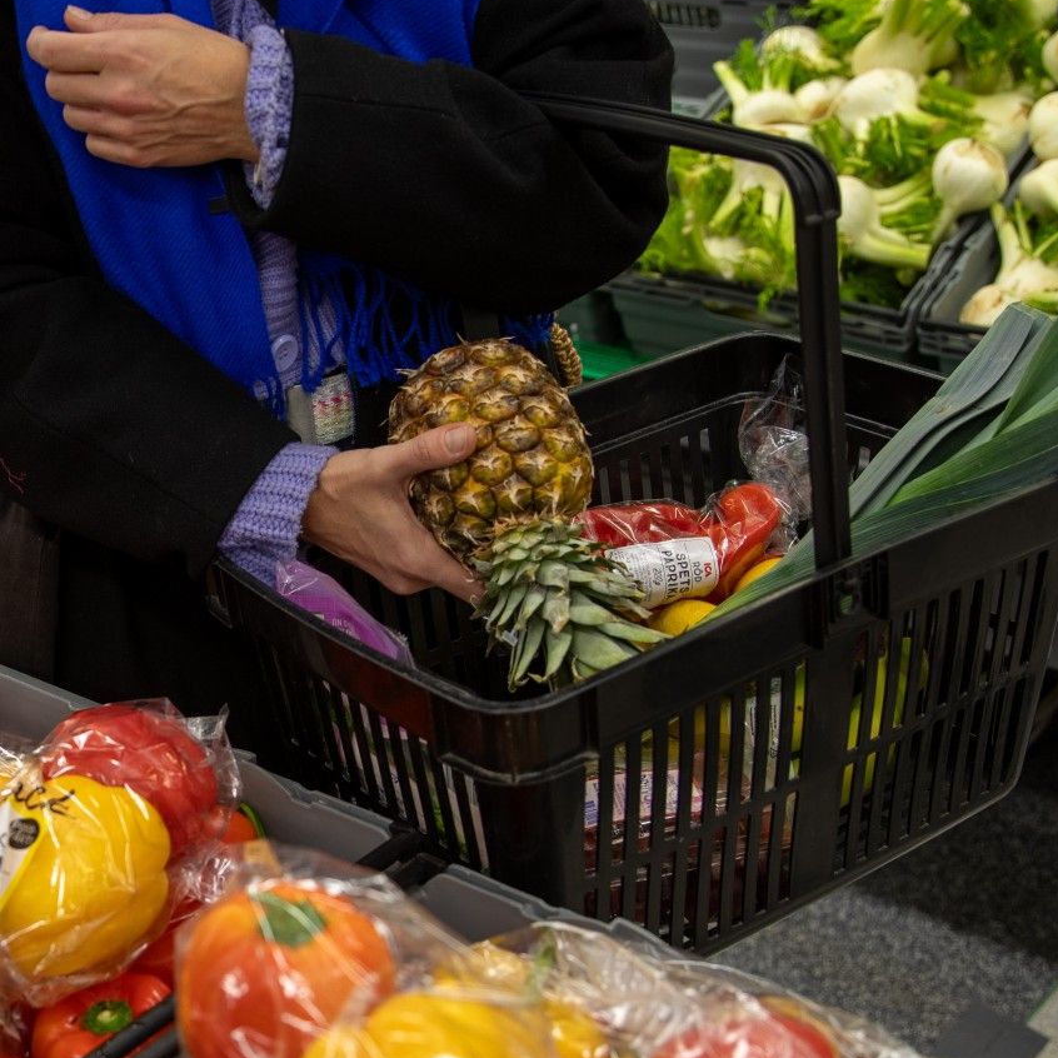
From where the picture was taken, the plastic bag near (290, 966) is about 0.94 m away.
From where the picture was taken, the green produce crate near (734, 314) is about 2.32 m away.
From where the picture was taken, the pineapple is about 1.29 m away.
